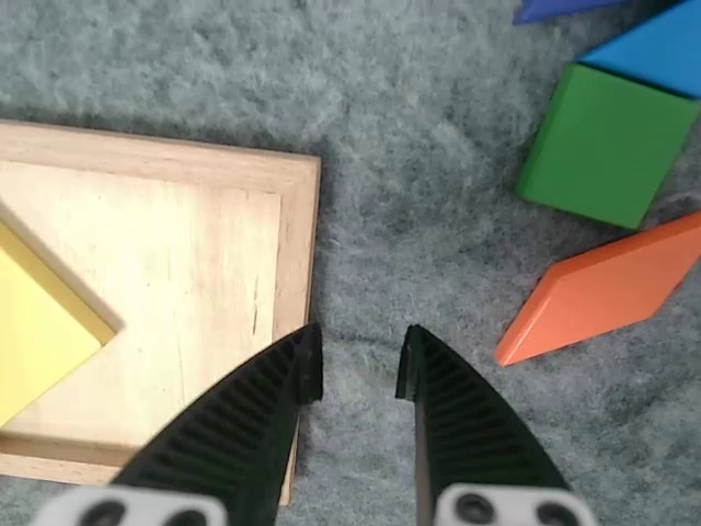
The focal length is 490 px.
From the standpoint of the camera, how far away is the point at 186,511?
71mm

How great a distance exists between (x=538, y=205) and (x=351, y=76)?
0.215 feet

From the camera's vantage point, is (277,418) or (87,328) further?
(87,328)

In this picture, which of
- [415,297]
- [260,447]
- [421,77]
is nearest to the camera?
[260,447]

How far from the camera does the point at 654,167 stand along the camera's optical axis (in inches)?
5.25

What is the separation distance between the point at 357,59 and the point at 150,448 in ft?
0.347

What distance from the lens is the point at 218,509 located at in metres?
0.071

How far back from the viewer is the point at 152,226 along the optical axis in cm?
14.9

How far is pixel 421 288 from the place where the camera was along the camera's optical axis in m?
0.156

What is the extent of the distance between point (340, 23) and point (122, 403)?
14.1 cm

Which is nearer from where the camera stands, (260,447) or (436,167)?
(260,447)

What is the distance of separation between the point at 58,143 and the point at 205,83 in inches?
1.66

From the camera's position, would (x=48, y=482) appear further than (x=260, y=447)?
Yes

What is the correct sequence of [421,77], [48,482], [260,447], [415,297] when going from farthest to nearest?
[48,482], [415,297], [421,77], [260,447]

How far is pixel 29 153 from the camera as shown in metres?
0.134

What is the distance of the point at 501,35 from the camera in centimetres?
13.1

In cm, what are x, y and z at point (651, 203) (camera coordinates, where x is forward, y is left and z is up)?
(14.4, -8.4, 1.7)

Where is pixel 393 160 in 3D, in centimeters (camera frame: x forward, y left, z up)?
(14.2, -1.0, 3.0)

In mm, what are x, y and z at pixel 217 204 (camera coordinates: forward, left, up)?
(146, 42, 18)

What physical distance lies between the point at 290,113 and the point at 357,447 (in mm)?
116

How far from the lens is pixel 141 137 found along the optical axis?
135 mm

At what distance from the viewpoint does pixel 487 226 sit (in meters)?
0.148

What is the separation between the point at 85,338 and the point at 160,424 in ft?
0.136
